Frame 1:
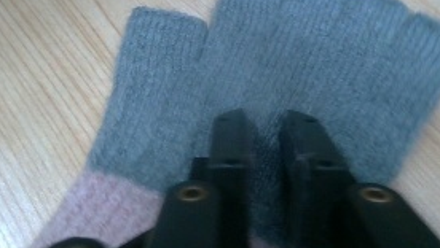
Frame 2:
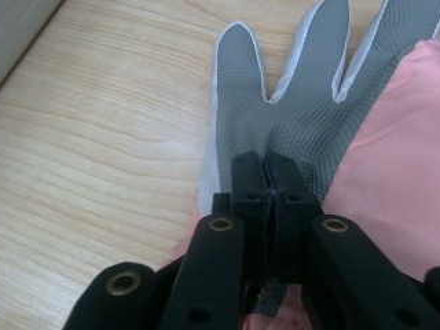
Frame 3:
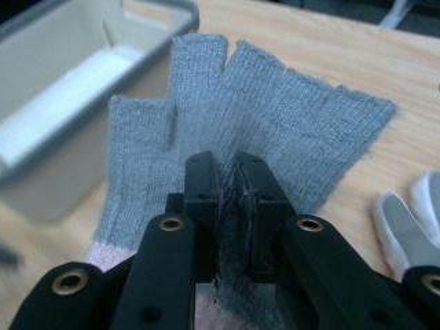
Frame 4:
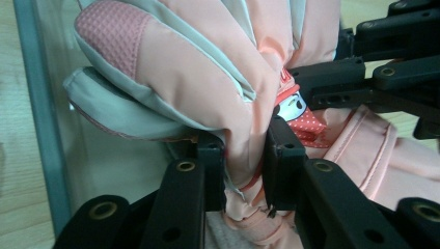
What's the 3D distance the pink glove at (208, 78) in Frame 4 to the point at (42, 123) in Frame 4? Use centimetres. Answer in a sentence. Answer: Measured in 3D, the distance from the pink glove at (208, 78) in Frame 4 to the point at (42, 123) in Frame 4 is 5.5cm.
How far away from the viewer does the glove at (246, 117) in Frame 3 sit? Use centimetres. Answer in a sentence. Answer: The range from the camera to the glove at (246, 117) in Frame 3 is 13.1cm.
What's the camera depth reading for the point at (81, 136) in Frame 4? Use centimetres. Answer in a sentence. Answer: Measured from the camera, the point at (81, 136) in Frame 4 is 14.7cm away.
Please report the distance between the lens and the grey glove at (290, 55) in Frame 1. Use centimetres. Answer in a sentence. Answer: From the lens, the grey glove at (290, 55) in Frame 1 is about 10.3cm away.
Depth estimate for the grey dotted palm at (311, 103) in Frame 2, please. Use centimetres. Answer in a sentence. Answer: The camera is separated from the grey dotted palm at (311, 103) in Frame 2 by 13.5cm.
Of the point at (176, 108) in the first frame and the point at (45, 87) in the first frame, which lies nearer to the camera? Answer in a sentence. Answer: Between the point at (176, 108) in the first frame and the point at (45, 87) in the first frame, the one closer to the camera is the point at (176, 108) in the first frame.
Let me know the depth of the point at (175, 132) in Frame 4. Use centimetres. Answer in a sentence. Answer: Seen from the camera, the point at (175, 132) in Frame 4 lies at a depth of 8.2cm.
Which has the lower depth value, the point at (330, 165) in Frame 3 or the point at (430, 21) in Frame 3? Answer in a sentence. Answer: Between the point at (330, 165) in Frame 3 and the point at (430, 21) in Frame 3, the one that comes first in depth is the point at (330, 165) in Frame 3.
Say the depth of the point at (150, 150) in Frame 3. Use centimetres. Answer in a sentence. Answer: The z-distance from the camera to the point at (150, 150) in Frame 3 is 13.5cm.
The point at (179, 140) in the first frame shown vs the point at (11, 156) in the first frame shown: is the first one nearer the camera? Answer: Yes
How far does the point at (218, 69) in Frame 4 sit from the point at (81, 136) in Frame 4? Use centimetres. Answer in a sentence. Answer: A straight line from the point at (81, 136) in Frame 4 to the point at (218, 69) in Frame 4 would be 12.2cm long.
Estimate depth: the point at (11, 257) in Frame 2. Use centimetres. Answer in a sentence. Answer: The depth of the point at (11, 257) in Frame 2 is 14.6cm.
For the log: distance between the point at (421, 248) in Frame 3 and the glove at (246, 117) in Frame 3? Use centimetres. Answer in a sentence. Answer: From the point at (421, 248) in Frame 3 to the glove at (246, 117) in Frame 3 it is 16.4cm.
